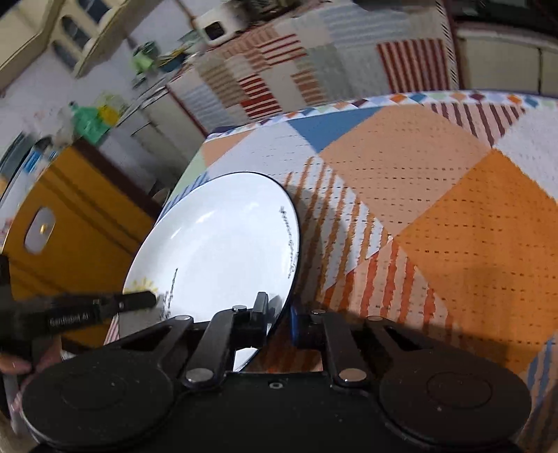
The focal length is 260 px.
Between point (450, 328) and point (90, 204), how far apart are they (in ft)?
1.850

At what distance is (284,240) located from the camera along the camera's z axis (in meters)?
0.181

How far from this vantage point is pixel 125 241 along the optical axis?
47.9cm

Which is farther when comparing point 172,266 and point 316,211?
point 172,266

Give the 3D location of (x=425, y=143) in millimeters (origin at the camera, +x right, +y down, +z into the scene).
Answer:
(130, -85, 187)

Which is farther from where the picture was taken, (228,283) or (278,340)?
(228,283)

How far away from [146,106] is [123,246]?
1.350 meters

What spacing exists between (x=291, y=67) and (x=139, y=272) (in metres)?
1.013

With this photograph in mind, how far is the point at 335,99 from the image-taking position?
976mm

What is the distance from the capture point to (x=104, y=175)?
0.421 metres

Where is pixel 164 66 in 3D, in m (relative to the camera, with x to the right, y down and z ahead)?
(-0.707, -1.122, 1.282)

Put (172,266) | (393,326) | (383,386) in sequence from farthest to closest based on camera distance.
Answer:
(172,266), (393,326), (383,386)

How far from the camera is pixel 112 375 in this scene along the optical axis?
0.163 feet

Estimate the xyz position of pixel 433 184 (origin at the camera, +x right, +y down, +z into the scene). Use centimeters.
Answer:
(12.0, -4.4, 16.7)

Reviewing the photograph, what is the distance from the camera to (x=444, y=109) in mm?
193

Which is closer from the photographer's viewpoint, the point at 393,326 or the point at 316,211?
the point at 393,326

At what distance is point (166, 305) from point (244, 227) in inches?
4.32

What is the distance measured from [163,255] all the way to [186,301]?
7.6cm

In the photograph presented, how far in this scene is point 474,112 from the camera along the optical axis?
172 millimetres

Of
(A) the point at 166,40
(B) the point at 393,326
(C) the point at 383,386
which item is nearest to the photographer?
(C) the point at 383,386

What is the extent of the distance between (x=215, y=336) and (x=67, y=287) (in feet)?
1.685

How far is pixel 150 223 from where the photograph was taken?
50.2 cm

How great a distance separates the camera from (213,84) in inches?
43.24
